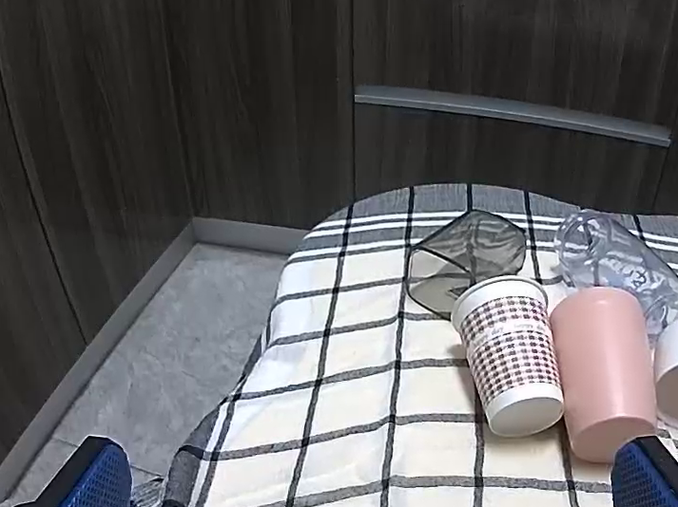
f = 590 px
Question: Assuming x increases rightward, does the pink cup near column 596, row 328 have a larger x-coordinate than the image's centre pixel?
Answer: yes

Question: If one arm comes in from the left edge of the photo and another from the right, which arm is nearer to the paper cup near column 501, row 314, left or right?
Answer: right

